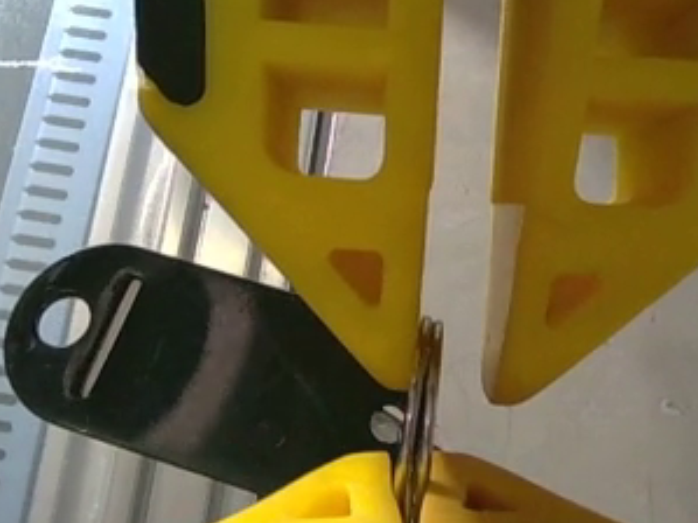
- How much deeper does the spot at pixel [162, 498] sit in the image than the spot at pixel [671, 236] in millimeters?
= 307
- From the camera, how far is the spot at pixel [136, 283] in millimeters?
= 105
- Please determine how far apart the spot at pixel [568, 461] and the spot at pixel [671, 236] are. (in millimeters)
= 332
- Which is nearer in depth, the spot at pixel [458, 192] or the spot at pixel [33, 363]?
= spot at pixel [33, 363]
